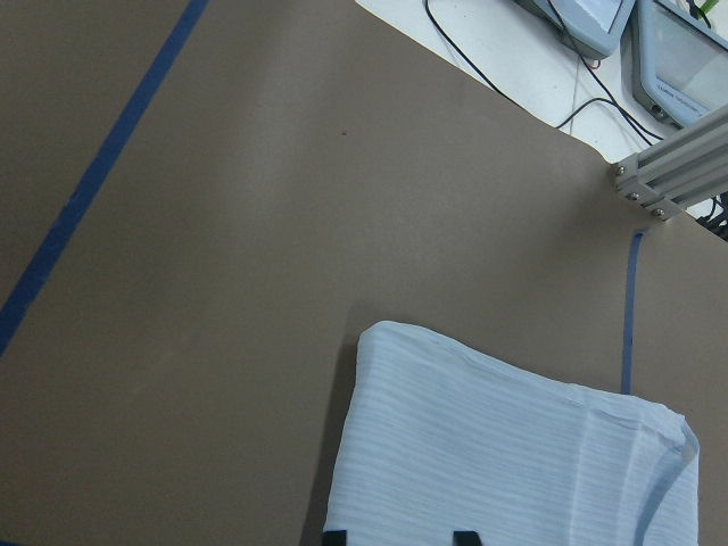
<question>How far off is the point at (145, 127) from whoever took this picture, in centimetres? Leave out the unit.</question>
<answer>30.3</answer>
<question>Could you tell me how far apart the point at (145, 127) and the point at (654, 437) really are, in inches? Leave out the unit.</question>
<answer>16.6</answer>
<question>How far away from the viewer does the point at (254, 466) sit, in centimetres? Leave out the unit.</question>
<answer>27.5</answer>
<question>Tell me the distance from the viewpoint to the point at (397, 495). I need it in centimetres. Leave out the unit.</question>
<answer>29.9</answer>
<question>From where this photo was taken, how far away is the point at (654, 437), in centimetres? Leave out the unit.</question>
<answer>40.8</answer>
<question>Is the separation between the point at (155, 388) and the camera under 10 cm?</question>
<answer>no</answer>
